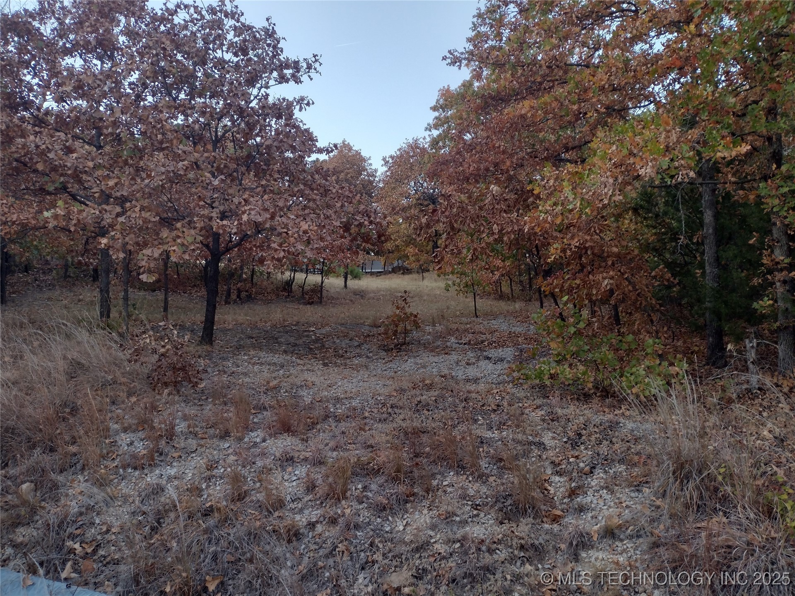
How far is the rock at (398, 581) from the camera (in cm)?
340.0
